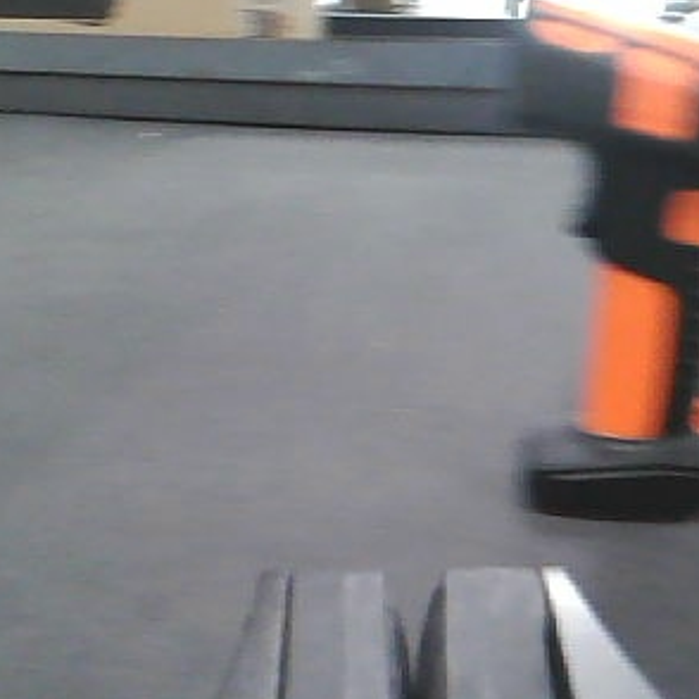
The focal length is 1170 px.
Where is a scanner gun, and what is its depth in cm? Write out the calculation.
Position in the image: (647, 276)
Opposite edges: (574, 516), (665, 28)
Span in the image = √((665 − 574)² + (516 − 28)²) = 496 px
Actual span ≈ 18.1 cm
Distance from the camera = focal length × actual span / span in the image = 1170 × 18.1 / 496 = 42.7 cm
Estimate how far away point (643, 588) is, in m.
0.402
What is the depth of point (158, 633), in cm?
38.7
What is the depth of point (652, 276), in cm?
42.2
